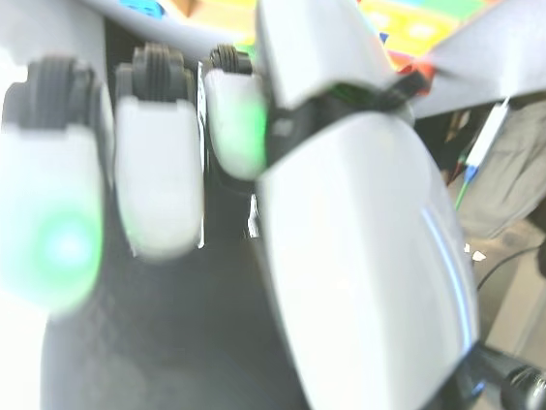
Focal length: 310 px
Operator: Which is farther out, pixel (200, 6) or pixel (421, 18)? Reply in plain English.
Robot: That would be pixel (200, 6).
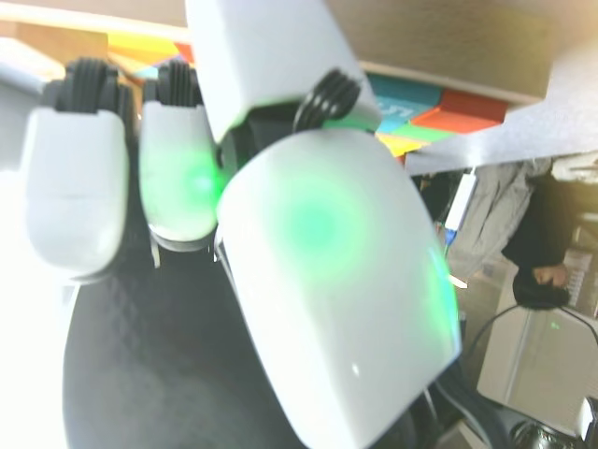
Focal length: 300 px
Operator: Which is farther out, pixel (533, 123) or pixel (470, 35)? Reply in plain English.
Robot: That would be pixel (533, 123).
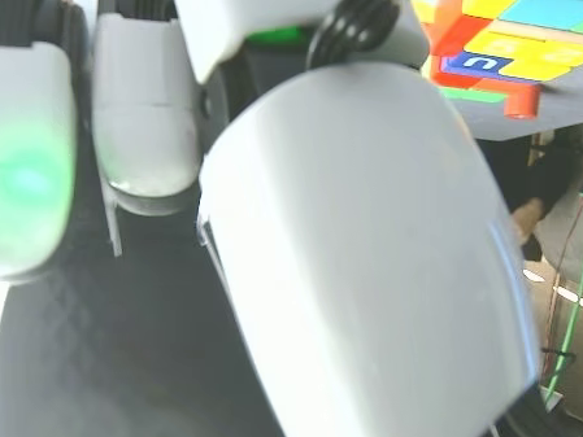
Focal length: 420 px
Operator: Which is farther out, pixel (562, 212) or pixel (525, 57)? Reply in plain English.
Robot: That would be pixel (562, 212).
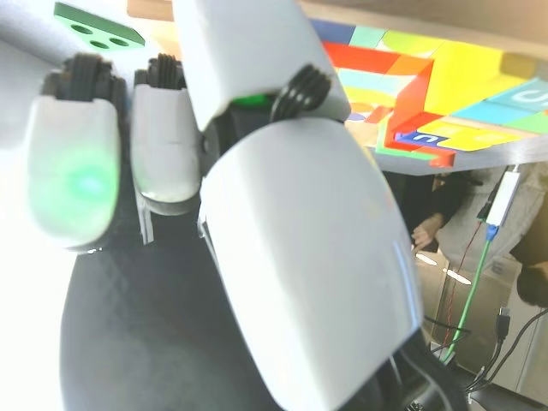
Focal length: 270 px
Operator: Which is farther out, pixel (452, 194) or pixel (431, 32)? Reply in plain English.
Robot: That would be pixel (452, 194).
